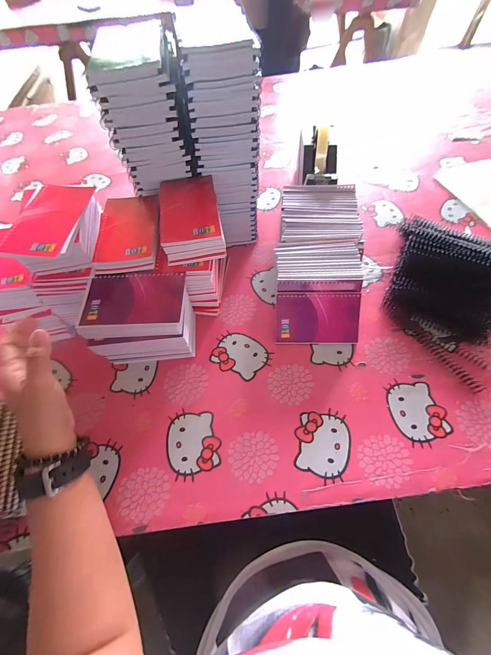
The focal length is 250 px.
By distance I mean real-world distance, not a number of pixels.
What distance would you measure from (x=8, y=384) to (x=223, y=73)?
0.411m

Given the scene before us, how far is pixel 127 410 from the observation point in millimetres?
380

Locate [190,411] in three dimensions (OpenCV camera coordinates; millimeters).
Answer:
(-83, 126, 378)

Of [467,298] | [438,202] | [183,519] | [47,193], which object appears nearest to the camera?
[183,519]

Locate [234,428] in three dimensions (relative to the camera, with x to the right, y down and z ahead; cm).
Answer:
(-1.5, 14.4, 36.1)

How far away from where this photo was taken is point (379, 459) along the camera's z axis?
336 millimetres

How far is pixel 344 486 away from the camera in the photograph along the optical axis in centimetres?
32.5

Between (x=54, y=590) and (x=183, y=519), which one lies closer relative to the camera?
(x=54, y=590)

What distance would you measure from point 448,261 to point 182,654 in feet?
2.419

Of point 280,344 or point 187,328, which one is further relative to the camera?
point 280,344

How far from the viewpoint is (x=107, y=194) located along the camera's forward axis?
0.611m

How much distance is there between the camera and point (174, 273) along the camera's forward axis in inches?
13.69

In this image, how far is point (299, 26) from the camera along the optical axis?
1.122 meters

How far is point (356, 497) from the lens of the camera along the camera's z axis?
318mm

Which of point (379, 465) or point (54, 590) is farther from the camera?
point (379, 465)

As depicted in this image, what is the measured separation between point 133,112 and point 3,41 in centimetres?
193.7

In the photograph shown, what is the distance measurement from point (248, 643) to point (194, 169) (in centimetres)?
56.9

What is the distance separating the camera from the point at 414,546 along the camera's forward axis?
3.057ft

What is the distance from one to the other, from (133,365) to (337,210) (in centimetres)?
43.8

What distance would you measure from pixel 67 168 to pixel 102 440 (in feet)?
2.389

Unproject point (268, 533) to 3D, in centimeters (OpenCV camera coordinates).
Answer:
(4.4, 38.5, 47.3)

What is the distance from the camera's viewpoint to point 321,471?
33.3cm

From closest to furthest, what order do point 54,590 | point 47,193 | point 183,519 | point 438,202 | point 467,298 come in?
point 54,590 → point 183,519 → point 47,193 → point 467,298 → point 438,202
